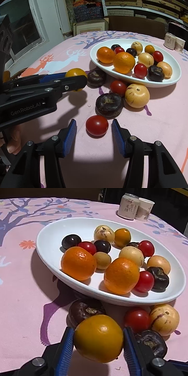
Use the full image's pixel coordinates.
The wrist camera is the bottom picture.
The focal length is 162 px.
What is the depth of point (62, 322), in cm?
17.4
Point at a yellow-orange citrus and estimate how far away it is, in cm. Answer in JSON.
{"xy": [99, 338], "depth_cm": 10.6}
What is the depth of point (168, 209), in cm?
134.2
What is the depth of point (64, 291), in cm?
20.7
